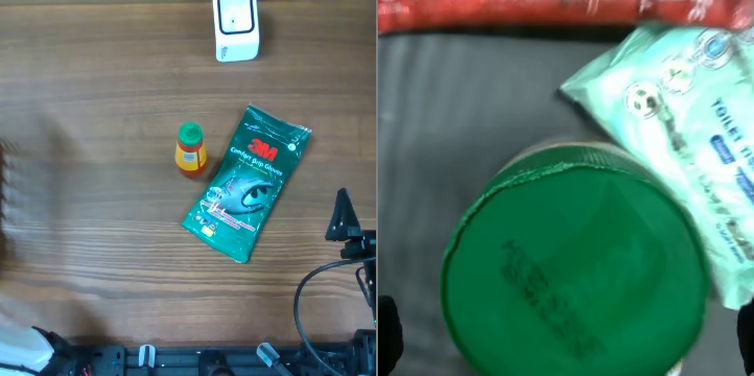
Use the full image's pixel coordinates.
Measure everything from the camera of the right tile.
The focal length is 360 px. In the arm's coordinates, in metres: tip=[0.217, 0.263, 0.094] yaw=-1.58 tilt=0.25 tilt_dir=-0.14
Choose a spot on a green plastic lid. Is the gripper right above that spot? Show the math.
Green plastic lid: pixel (574, 277)
Where the gripper would land: (571, 315)
Offset right in the image ~ 0.001 m
Offset up in the image ~ 0.015 m
Image right, in the arm's axes = (cos(yaw), sin(yaw)) = (cos(-1.58), sin(-1.58)) = (-0.009, -1.000)
Image up, in the arm's axes = (-sin(yaw), cos(yaw)) = (1.000, -0.009)
Move = offset right * image right + offset up * image up = 0.001 * (-0.009, -1.000) + 0.015 * (1.000, -0.009) = (0.015, -0.001) m
Goal = tip + move = (0.217, 0.263) + (0.015, -0.001) = (0.232, 0.262) m
Length of the move = sqrt(0.015**2 + (-0.001)**2) = 0.015 m
Lined up (within 0.02 m)? 0.015 < 0.02, so yes
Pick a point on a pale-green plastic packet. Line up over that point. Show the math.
Pale-green plastic packet: pixel (741, 144)
Where the gripper would land: (571, 315)
Offset right in the image ~ 0.065 m
Offset up in the image ~ 0.042 m
Image right, in the arm's axes = (cos(yaw), sin(yaw)) = (cos(-1.58), sin(-1.58)) = (-0.009, -1.000)
Image up, in the arm's axes = (-sin(yaw), cos(yaw)) = (1.000, -0.009)
Move = offset right * image right + offset up * image up = 0.065 * (-0.009, -1.000) + 0.042 * (1.000, -0.009) = (0.041, -0.065) m
Goal = tip + move = (0.217, 0.263) + (0.041, -0.065) = (0.258, 0.198) m
Length of the move = sqrt(0.041**2 + (-0.065)**2) = 0.077 m
Lined up before moving (within 0.02 m)? 0.077 >= 0.02, so no
